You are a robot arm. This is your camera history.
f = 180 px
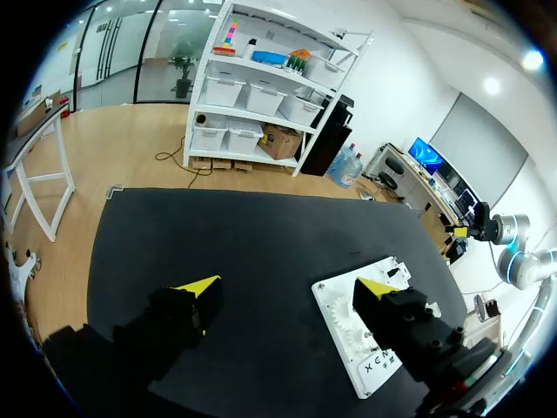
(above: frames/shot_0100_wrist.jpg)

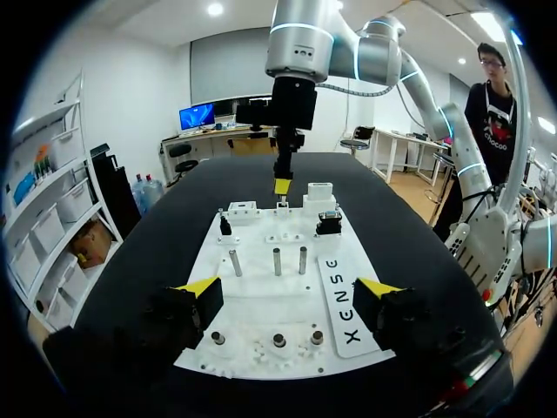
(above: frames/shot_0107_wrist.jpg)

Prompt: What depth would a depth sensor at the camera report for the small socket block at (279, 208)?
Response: 336 millimeters

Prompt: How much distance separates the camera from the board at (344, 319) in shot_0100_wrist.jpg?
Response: 259 millimeters

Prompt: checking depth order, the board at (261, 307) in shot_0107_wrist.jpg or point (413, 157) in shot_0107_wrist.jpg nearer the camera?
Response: the board at (261, 307) in shot_0107_wrist.jpg

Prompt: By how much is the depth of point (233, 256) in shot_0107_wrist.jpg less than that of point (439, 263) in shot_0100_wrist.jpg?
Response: 400 millimeters

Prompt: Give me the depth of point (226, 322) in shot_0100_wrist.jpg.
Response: 202 millimeters

